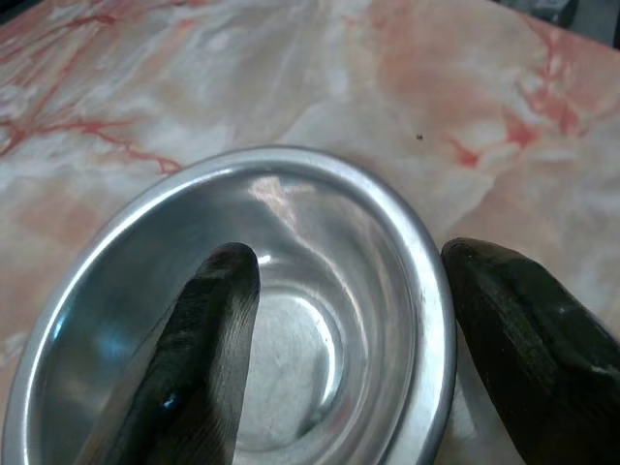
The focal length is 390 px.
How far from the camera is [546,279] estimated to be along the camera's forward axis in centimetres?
7.0

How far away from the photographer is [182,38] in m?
0.303

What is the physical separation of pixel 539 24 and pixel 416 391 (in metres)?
0.194

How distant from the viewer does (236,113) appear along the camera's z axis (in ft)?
0.729

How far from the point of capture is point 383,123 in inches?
7.07

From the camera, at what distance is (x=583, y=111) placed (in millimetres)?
149

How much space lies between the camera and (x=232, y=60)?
258mm

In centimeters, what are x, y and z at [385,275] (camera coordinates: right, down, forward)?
(2.3, 1.2, 11.2)

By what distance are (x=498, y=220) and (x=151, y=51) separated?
0.972ft

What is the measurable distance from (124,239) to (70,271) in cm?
2.1

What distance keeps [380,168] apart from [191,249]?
0.085 metres

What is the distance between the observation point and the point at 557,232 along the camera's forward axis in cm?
12.5

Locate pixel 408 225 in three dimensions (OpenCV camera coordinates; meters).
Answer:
(0.026, -0.002, 0.100)

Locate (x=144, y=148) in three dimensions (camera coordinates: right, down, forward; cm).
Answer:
(-9.9, -5.1, 23.4)

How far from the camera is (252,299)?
9.4 cm

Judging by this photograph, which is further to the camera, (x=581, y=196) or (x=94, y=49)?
(x=94, y=49)

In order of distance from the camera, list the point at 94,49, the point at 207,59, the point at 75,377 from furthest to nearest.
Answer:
the point at 94,49, the point at 207,59, the point at 75,377

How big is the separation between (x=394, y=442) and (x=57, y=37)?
1.676ft

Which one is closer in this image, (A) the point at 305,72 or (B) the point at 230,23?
(A) the point at 305,72

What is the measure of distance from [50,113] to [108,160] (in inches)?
4.68

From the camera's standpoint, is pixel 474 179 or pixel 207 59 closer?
pixel 474 179

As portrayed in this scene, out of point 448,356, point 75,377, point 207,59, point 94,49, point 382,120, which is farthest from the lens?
point 94,49

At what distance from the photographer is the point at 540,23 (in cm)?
18.4
